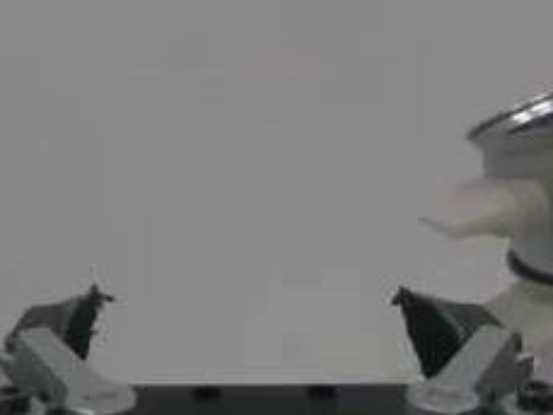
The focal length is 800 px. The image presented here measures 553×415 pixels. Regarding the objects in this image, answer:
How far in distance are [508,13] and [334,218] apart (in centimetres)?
24.3

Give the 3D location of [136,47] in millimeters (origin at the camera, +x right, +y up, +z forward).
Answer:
(-121, 138, 668)

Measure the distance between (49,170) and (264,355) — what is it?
252 millimetres

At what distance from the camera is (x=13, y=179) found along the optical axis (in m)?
0.661

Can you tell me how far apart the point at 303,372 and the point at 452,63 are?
0.310 m

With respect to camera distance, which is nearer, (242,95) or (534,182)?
(534,182)

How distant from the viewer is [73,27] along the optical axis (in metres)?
0.654

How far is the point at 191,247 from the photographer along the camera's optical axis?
27.61 inches

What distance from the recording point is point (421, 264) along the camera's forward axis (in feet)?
2.451

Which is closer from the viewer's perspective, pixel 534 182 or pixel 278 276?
pixel 534 182

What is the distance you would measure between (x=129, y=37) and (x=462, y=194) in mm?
384

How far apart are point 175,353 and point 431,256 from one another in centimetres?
24.7

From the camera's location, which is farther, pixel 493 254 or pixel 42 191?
pixel 493 254

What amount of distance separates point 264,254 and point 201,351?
3.99 inches

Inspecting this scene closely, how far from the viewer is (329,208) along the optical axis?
2.372 ft

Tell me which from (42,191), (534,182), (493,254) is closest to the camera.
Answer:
(534,182)

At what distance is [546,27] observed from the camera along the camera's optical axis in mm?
732

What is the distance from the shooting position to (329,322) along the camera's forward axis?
73.7 centimetres

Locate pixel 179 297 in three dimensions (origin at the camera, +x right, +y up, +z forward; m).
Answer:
(-0.086, -0.078, 0.705)

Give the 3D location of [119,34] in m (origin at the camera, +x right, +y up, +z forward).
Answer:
(-0.135, 0.148, 0.664)

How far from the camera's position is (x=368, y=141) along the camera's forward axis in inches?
28.42

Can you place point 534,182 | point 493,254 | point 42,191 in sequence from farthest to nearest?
1. point 493,254
2. point 42,191
3. point 534,182

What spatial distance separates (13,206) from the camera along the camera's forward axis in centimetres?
66.4
